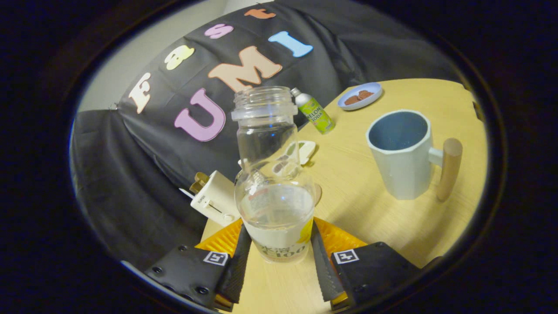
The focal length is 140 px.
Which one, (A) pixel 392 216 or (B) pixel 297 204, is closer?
(B) pixel 297 204

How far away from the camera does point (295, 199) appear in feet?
0.300

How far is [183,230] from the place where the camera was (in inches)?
19.20

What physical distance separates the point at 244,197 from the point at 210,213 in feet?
1.183

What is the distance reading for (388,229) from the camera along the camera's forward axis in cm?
14.3

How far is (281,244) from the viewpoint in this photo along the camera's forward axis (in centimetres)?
9.9

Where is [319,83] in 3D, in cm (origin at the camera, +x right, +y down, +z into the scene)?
(21.2, -52.6, 68.5)

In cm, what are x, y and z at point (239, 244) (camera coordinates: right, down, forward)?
(-3.3, 7.3, 9.0)

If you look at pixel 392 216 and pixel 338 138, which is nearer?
pixel 392 216

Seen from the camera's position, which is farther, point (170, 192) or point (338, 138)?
point (170, 192)

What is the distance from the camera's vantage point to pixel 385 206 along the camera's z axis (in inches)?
6.88

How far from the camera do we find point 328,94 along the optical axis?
0.719 metres

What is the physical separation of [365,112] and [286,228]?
47.8 centimetres

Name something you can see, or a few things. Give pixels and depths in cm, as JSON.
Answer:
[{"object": "wooden table", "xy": [362, 209], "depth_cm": 20.0}, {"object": "pale patterned coaster", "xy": [306, 151], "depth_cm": 44.7}, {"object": "green soda can", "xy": [314, 114], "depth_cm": 39.9}, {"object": "white toaster-like box", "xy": [216, 198], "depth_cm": 36.9}, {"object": "white mug", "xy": [403, 152], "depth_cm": 10.5}]

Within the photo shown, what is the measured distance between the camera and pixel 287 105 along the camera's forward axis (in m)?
0.082

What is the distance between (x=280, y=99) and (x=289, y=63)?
0.810 meters

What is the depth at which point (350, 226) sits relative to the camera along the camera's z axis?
190 millimetres
